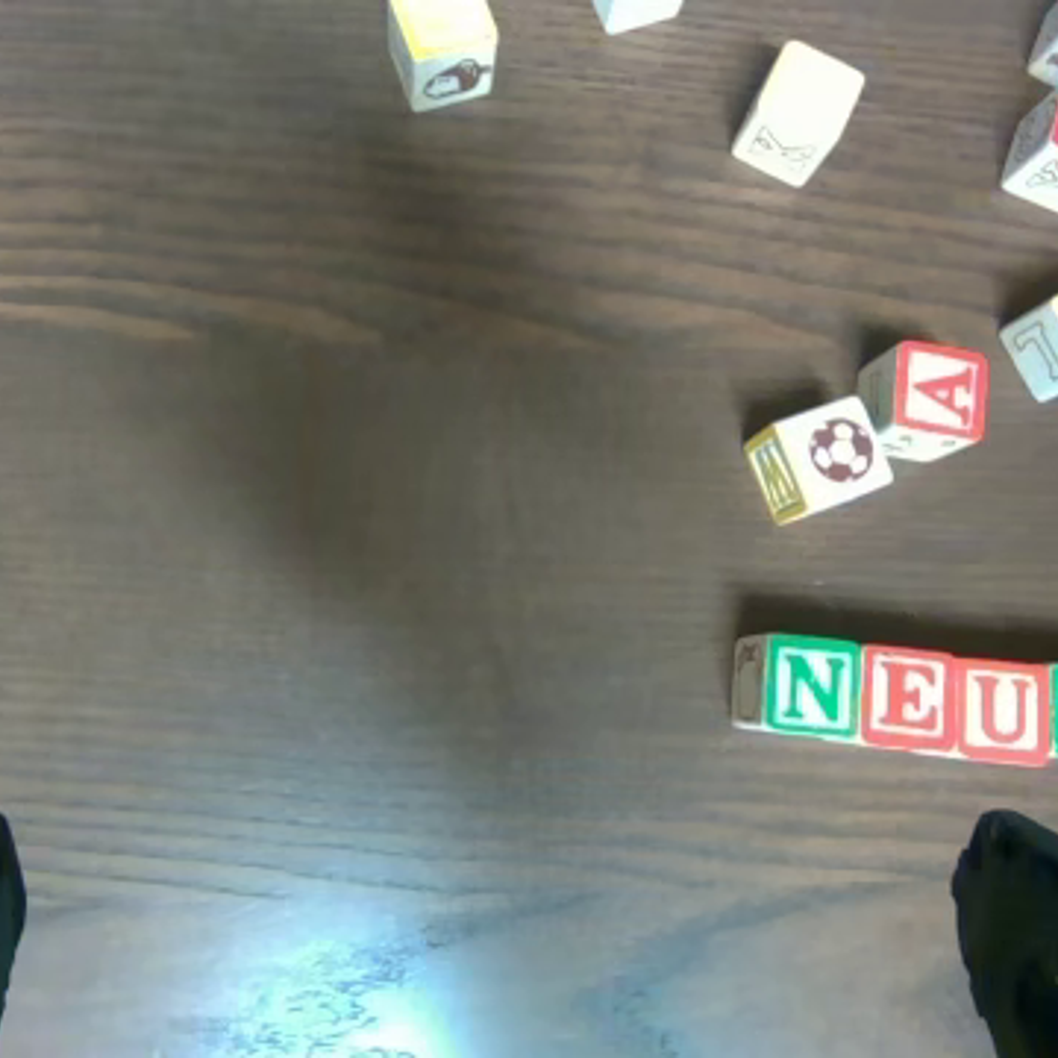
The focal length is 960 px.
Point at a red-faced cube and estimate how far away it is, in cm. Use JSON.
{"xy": [927, 380], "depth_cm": 30.6}
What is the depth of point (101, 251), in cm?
32.6
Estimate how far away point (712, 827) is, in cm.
30.7
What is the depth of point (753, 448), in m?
0.32
